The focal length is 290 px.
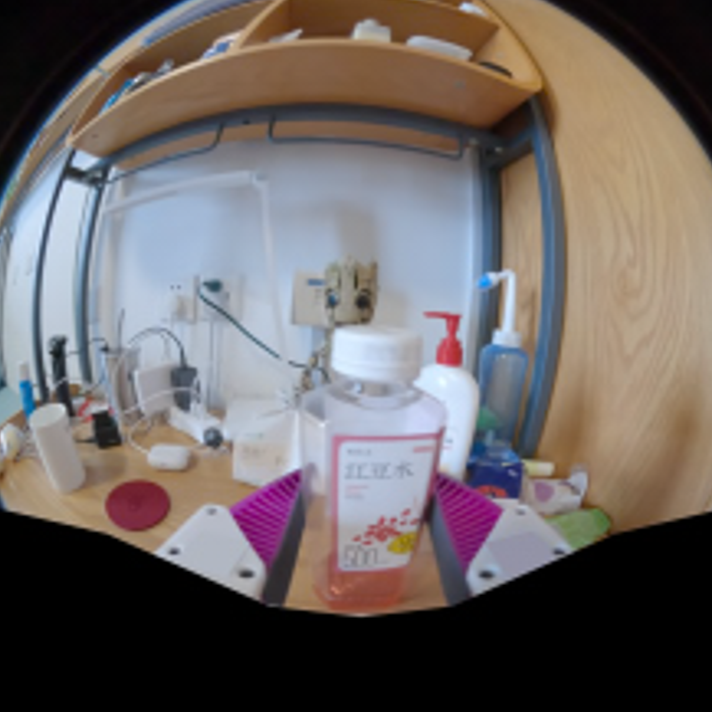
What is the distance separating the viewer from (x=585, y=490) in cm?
21.6

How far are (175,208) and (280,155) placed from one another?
8.78 inches

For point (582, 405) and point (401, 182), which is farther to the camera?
point (401, 182)

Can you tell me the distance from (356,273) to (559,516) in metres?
0.35

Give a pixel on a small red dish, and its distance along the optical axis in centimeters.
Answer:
[139, 503], 19.8 centimeters

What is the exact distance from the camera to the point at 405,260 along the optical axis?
1.534 feet

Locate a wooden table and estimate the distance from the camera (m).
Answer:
(224, 483), 0.275 m

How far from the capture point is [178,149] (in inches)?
13.72

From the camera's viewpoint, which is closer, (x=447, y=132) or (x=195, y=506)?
(x=195, y=506)

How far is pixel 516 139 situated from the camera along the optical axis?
0.941 ft

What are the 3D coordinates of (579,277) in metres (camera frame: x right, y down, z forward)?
(0.272, -0.097, 0.261)

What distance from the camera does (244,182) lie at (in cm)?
35.3

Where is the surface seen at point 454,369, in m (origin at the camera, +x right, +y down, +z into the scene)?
(0.094, 0.012, 0.263)

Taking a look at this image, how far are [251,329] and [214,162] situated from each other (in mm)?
342

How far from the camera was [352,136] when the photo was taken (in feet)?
1.27

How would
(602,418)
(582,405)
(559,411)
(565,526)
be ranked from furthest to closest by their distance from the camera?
1. (559,411)
2. (582,405)
3. (602,418)
4. (565,526)

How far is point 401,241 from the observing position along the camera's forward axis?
461mm

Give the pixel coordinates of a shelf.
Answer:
(306, 90)

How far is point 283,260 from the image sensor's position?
0.45 metres

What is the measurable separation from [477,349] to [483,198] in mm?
276
